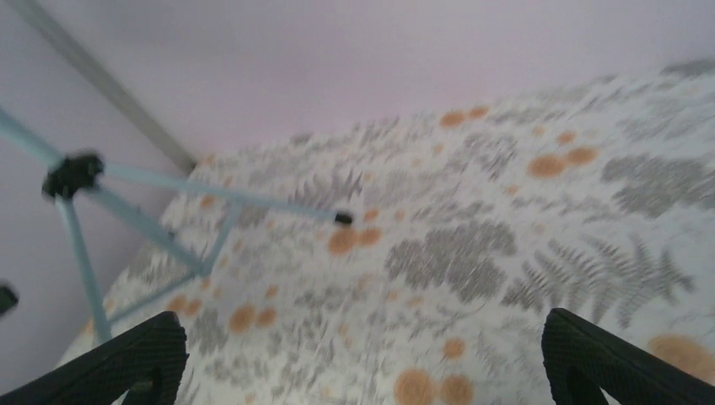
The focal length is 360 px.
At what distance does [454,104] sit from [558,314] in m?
0.555

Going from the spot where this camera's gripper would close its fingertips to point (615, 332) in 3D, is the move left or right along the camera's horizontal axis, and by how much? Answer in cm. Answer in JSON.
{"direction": "right", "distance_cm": 21.8}

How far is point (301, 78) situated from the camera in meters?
0.629

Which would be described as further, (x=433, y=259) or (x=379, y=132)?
(x=379, y=132)

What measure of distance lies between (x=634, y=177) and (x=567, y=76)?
199 millimetres

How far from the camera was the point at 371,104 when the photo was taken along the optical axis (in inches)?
25.10

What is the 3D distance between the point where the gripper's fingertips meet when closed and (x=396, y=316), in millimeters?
321

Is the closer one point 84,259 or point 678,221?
point 678,221

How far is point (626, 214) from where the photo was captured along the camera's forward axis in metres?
0.368

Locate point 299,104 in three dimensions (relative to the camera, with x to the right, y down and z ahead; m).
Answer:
(-0.111, -0.190, 0.677)

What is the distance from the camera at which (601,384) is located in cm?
7.2

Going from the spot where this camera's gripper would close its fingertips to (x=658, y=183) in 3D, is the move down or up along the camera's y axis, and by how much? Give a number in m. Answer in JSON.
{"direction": "up", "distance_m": 0.057}

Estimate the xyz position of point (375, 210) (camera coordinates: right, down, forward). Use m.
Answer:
(0.024, 0.007, 0.521)

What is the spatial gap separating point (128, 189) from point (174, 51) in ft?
1.010

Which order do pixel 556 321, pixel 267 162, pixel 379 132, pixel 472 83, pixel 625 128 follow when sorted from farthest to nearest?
pixel 267 162 > pixel 379 132 > pixel 472 83 > pixel 625 128 > pixel 556 321

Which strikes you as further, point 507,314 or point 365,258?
point 365,258

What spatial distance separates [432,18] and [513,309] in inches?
15.35

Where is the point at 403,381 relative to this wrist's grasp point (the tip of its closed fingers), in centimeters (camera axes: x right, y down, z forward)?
(4.2, 13.8, 25.8)

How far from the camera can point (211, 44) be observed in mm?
618

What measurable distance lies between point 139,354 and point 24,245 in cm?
73.2

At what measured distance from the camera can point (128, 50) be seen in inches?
26.44

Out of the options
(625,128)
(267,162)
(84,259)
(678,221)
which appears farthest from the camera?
(267,162)

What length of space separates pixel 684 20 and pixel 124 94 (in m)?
0.942

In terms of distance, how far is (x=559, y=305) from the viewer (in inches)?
13.38

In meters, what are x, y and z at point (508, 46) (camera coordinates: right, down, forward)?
(0.208, -0.222, 0.503)

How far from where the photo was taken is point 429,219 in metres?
0.470

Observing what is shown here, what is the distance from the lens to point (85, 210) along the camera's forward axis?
2.242ft
